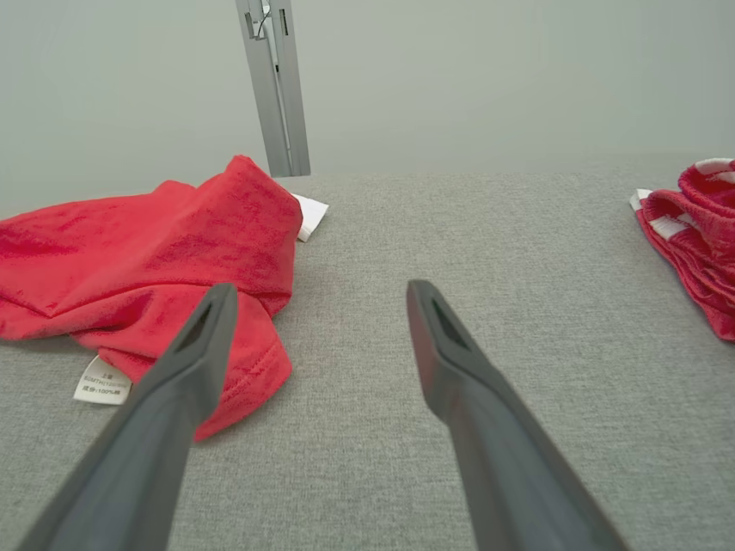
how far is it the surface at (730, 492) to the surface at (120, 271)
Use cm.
29 cm
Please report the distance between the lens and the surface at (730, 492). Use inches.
7 in
